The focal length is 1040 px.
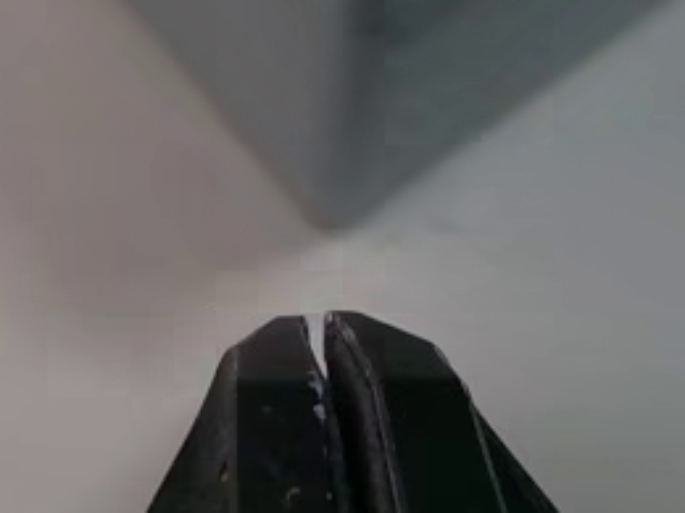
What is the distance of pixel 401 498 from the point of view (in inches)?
2.65

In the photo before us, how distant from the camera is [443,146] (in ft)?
0.401

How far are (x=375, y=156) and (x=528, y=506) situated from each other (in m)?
0.049

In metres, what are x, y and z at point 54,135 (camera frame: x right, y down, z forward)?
(-0.036, -0.015, 0.126)

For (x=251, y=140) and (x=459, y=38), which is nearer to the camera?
(x=459, y=38)

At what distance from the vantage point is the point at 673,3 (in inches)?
5.39

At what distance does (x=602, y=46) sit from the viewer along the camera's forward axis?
13.3 cm

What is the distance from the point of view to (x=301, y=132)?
10.6cm

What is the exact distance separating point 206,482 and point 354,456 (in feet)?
0.037

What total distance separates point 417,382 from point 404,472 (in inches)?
0.40

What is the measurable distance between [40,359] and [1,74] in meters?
0.038

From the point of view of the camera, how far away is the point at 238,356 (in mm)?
82

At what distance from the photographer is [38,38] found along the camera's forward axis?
13.1 cm

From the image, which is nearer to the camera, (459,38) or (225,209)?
(459,38)

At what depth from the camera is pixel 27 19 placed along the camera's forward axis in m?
0.131

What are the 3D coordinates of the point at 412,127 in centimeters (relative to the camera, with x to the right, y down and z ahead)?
(0.7, -1.3, 11.0)

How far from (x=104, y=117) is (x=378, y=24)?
0.054 metres

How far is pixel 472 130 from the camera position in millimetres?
125

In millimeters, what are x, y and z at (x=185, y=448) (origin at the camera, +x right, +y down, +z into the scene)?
(-11, 14, 74)
